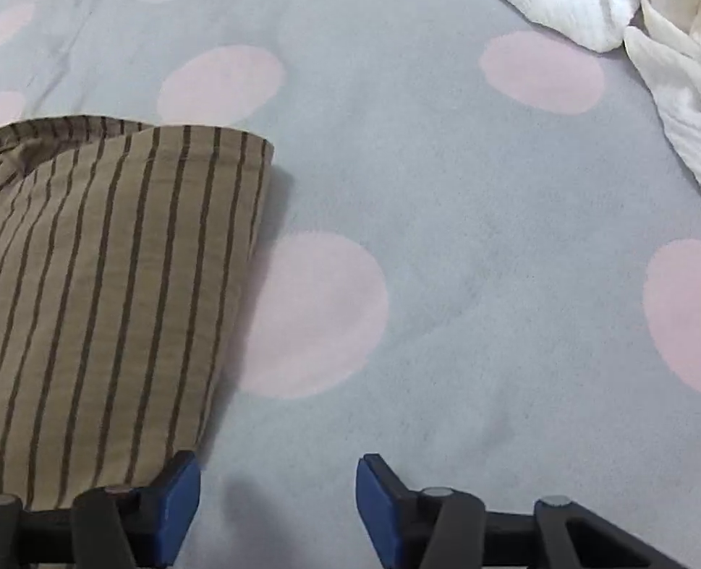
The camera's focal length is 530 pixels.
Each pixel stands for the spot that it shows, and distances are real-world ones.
The Euclidean distance from the point at 197,544 to the point at 481,476 measures 10.6 centimetres.
Of the point at 481,476 and the point at 200,49, the one with the larger depth is the point at 200,49.
In this image, the depth of the point at 332,102 is roughly 26.4 centimetres.
